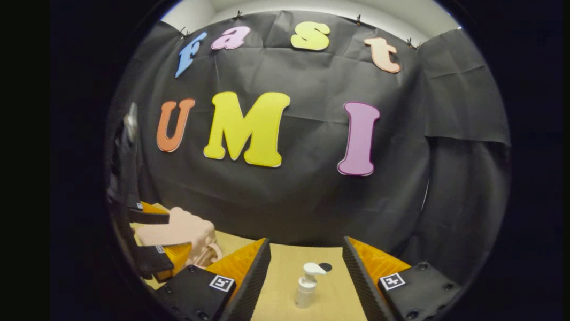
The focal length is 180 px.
How far into the scene is the spot at pixel column 293, row 262, counting from the camera? Report lengths in mm. Answer in a sentence.
Along the camera's viewing axis, the spot at pixel column 293, row 262 is 575 mm out.
Which of the spot at pixel column 294, row 279 and the spot at pixel column 431, row 99 is at the greater distance from the camera? Answer in a sentence.
Of the spot at pixel column 294, row 279 and the spot at pixel column 431, row 99, the one farther from the camera is the spot at pixel column 431, row 99.
Estimate depth: the spot at pixel column 408, row 74. Report lengths in mm. Answer in a sentence.
The spot at pixel column 408, row 74 has a depth from the camera of 655 mm.
distance from camera to the spot at pixel column 256, row 121? Report lengths in mm. Answer in a sentence.
In camera coordinates, the spot at pixel column 256, row 121 has a depth of 681 mm.
